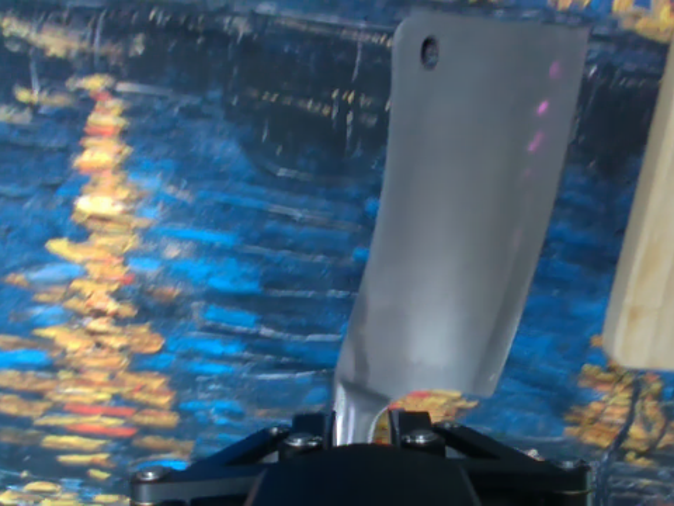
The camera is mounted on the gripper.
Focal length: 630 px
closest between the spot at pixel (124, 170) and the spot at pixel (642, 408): The spot at pixel (124, 170)
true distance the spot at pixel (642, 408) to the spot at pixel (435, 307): 5.1 in
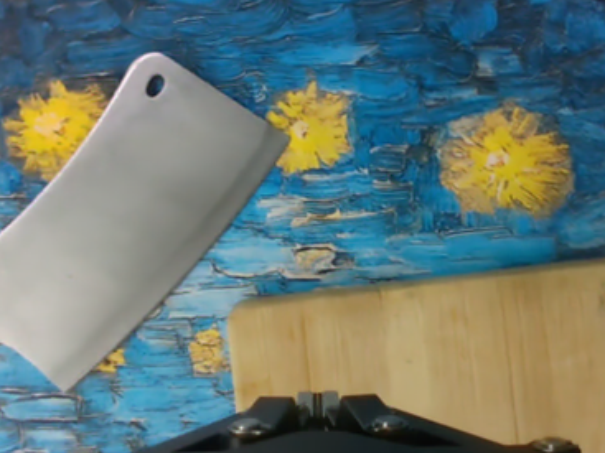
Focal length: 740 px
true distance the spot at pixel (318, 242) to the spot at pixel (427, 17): 5.0 in
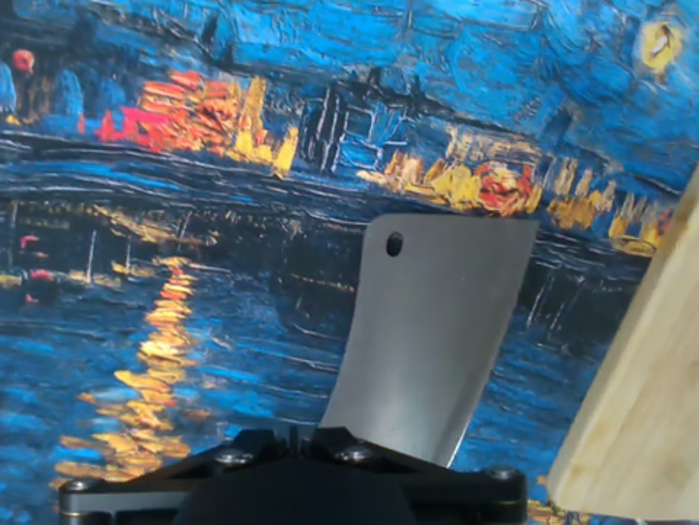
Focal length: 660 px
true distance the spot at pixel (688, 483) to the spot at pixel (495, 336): 6.3 in
